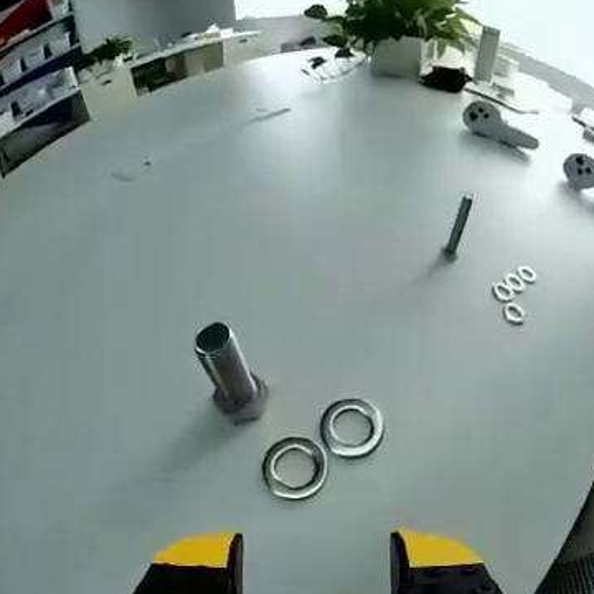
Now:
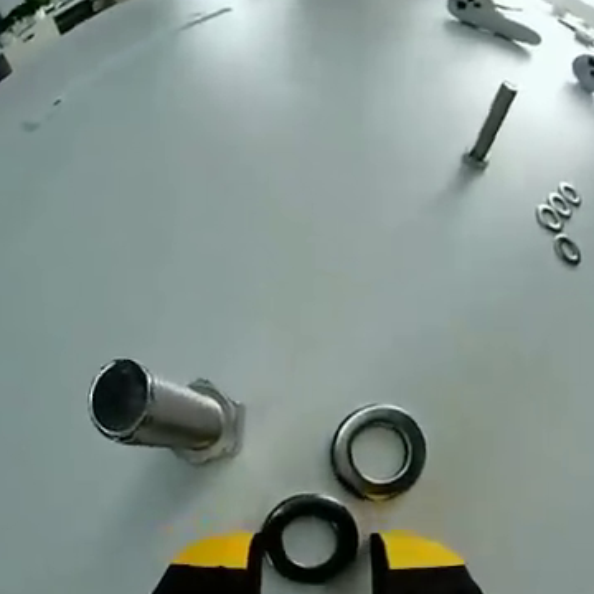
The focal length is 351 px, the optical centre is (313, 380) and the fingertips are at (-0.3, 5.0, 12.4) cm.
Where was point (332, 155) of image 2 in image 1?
[348, 241]
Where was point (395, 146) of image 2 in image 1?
[392, 239]
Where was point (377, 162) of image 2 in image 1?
[377, 249]
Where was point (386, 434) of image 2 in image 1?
[360, 419]
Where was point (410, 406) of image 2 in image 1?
[377, 405]
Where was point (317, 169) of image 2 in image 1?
[336, 249]
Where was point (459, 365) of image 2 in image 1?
[414, 384]
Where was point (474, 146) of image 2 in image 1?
[448, 242]
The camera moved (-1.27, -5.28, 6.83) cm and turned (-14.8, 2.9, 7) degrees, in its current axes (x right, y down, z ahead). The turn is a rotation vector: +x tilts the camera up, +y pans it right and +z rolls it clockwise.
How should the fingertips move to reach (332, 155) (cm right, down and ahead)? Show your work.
Same point in image 1: (348, 241)
Lens distortion: too large to triangulate
Depth: about 16.3 cm
Right of the camera: about 1.0 cm
Down from the camera: about -12.3 cm
From the fingertips = (right, down, depth) - fingertips = (1.0, -12.3, 16.3) - (-0.3, 5.0, 12.4) = (1.3, -17.3, 3.9) cm
Would closing now pinch that exact spot? no
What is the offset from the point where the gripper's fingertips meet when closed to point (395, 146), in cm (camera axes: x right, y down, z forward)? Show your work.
Same point in image 1: (392, 239)
Lens distortion: too large to triangulate
Depth: about 16.5 cm
Right of the camera: about 4.7 cm
Down from the camera: about -13.5 cm
From the fingertips = (right, down, depth) - fingertips = (4.7, -13.5, 16.5) - (-0.3, 5.0, 12.4) = (5.0, -18.5, 4.1) cm
Would closing now pinch that exact spot? no
